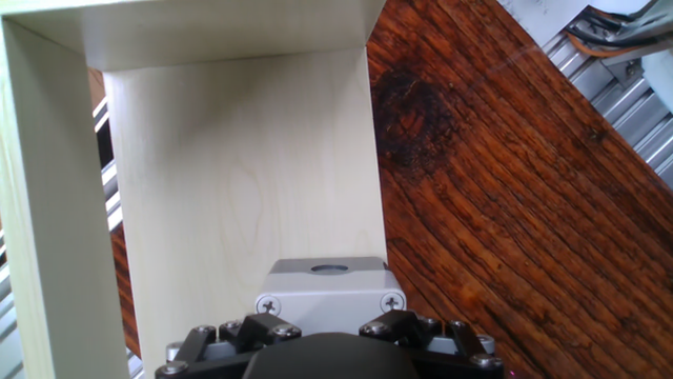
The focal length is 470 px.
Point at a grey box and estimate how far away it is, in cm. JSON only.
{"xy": [329, 293], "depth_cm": 23.5}
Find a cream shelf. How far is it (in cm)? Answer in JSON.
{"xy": [236, 180], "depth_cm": 30.7}
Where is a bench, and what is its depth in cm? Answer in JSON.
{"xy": [505, 180], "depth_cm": 58.5}
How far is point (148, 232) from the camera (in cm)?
30.7
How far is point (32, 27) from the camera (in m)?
0.199
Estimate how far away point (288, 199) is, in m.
0.309
